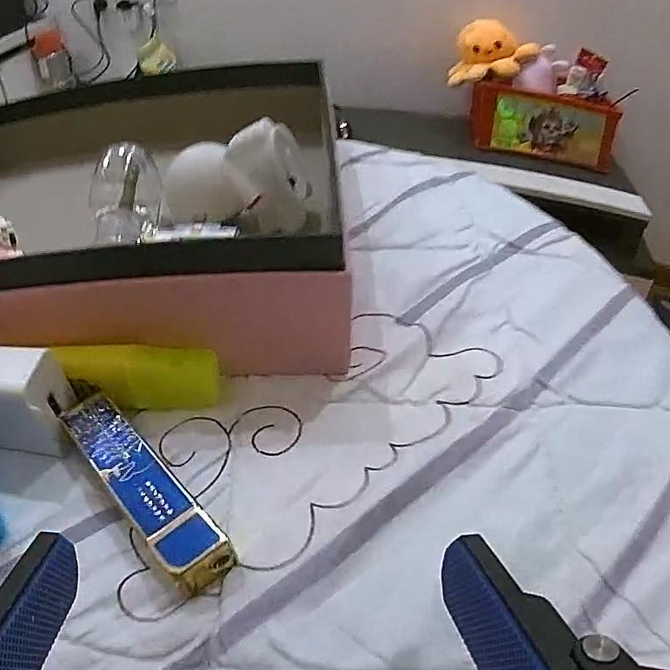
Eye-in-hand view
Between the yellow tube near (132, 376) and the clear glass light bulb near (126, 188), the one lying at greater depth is the clear glass light bulb.
